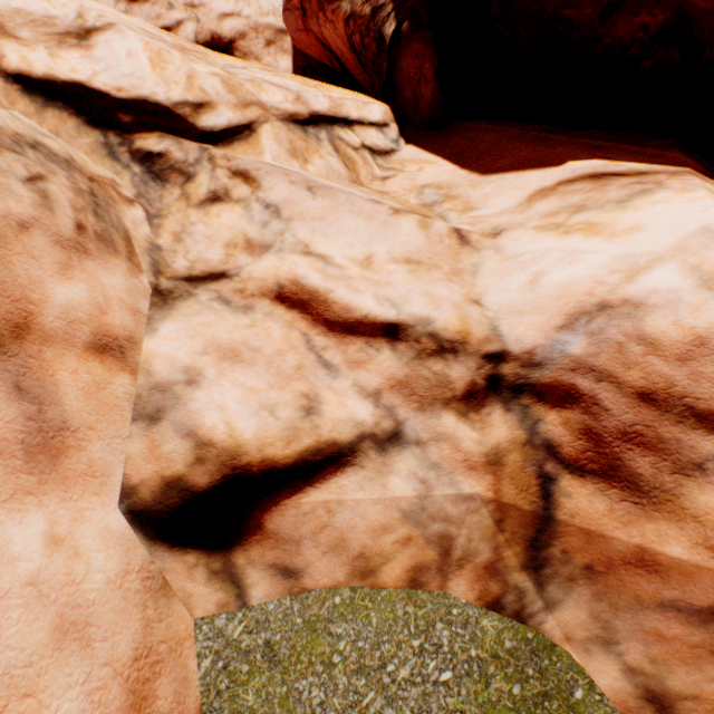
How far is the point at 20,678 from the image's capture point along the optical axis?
73.3 inches

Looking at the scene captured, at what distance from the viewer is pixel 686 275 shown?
9.80ft

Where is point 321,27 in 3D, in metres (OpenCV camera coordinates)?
(-0.87, -8.20, 8.88)

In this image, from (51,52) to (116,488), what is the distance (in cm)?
764

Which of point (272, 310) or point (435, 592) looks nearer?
point (435, 592)

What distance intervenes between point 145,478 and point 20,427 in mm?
892

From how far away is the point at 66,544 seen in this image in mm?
2328

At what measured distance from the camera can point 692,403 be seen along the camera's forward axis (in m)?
2.71

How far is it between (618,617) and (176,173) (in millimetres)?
7266

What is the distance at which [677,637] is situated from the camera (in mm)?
2547

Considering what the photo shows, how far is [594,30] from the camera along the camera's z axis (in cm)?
581

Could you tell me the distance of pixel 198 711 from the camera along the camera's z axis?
8.29 feet

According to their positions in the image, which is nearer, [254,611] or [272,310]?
[254,611]

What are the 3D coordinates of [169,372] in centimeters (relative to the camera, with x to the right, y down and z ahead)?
(-190, 15, 361)

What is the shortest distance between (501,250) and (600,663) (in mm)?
3886

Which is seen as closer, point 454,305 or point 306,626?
point 306,626

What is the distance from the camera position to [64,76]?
5.84 meters

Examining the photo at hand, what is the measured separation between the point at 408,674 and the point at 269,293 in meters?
3.83

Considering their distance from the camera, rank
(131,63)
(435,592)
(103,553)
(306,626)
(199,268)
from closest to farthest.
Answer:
(103,553) → (306,626) → (435,592) → (199,268) → (131,63)

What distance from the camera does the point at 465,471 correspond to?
305 cm

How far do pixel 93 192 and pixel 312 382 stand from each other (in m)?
3.67

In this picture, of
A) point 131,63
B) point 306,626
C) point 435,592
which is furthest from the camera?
point 131,63

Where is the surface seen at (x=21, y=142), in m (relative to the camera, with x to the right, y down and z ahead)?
(-3.66, -2.35, 3.90)
